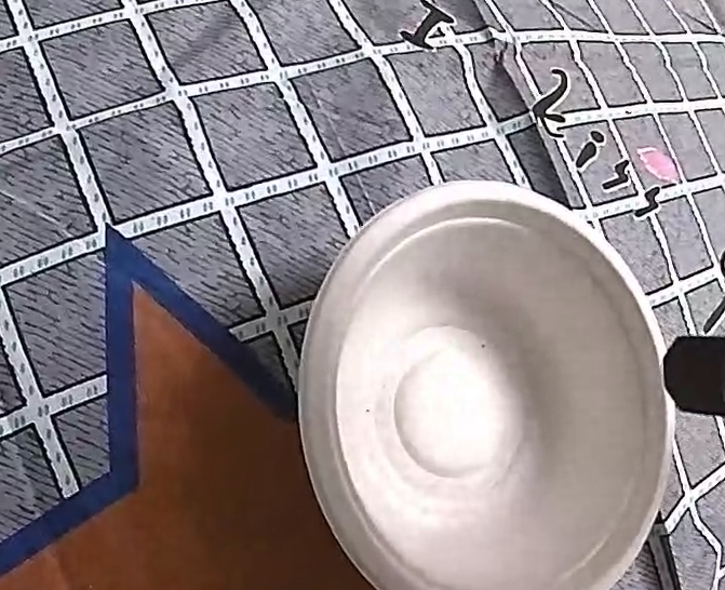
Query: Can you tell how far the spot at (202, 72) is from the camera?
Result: roughly 0.217 m
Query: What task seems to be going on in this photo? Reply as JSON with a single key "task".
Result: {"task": "handling or moving a bowl"}
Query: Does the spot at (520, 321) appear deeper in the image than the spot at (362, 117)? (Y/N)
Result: N
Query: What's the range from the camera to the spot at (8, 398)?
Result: roughly 0.170 m
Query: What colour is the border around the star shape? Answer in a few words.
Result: Dark blue
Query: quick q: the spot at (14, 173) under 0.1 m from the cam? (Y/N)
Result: N
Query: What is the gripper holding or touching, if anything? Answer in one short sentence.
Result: The dark gripper tip at the right edge appears to be at the rim of the white bowl, though it's unclear whether it is gripping it.
